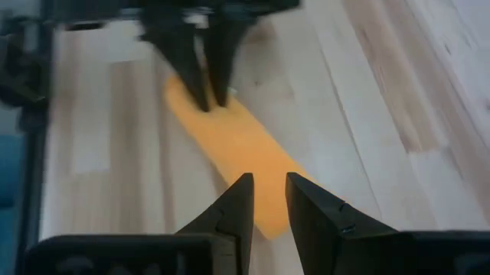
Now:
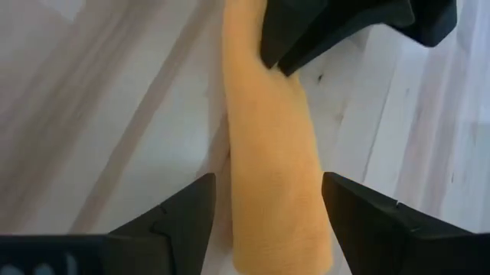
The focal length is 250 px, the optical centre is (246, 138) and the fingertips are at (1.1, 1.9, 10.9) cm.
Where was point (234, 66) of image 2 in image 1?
[191, 125]
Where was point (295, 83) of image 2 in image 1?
[234, 106]
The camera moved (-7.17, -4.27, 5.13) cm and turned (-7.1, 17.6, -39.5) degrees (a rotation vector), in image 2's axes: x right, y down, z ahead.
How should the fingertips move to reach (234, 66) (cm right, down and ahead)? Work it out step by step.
Match in image 1: (191, 125)
Lens distortion: small
Without the rotation = (191, 125) rotated by (7.1, -17.6, 39.5) degrees = (142, 28)
Parallax in x = 142 - 234 = -92 px
Pixels from centre = 142 - 246 = -104 px
Depth = (focal length * move right - pixels from centre * move ahead) / parallax = (250 * (-7.17) - (-104) * 5.13) / (-92) = (-1792.5 - (-533.52)) / (-92) = -1258.98 / (-92) = 13.7 cm
Right of the camera = (x - centre x) * depth / focal length = (234 - 246) * 13.7 / 250 = -0.7 cm
Down from the camera = (y - centre y) * depth / focal length = (66 - 138) * 13.7 / 250 = -3.9 cm
Offset = (right, down, depth) - fingertips = (-0.7, -3.9, 13.7) - (1.1, 1.9, 10.9) = (-1.8, -5.8, 2.8) cm
Between the fingers? no
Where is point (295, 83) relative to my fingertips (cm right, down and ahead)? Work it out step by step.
Match in image 1: (234, 106)
Lens distortion: small
Without the rotation = (234, 106) rotated by (7.1, -17.6, 39.5) degrees = (195, 47)
Parallax in x = 195 - 295 = -100 px
Pixels from centre = 195 - 246 = -51 px
Depth = (focal length * move right - pixels from centre * move ahead) / parallax = (250 * (-7.17) - (-51) * 5.13) / (-100) = (-1792.5 - (-261.63)) / (-100) = -1530.87 / (-100) = 15.3 cm
Right of the camera = (x - centre x) * depth / focal length = (295 - 246) * 15.3 / 250 = 3.0 cm
Down from the camera = (y - centre y) * depth / focal length = (83 - 138) * 15.3 / 250 = -3.4 cm
Offset = (right, down, depth) - fingertips = (3.0, -3.4, 15.3) - (1.1, 1.9, 10.9) = (1.9, -5.3, 4.4) cm
Between the fingers? no
